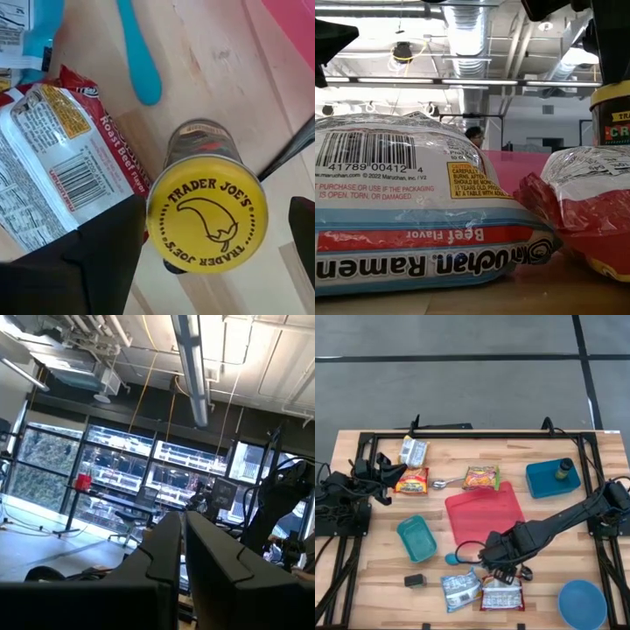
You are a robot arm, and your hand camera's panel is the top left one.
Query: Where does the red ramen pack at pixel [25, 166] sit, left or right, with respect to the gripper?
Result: left
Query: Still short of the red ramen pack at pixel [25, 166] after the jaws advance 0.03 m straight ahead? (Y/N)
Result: Y
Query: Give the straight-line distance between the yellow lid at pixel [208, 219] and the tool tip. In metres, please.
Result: 0.006 m
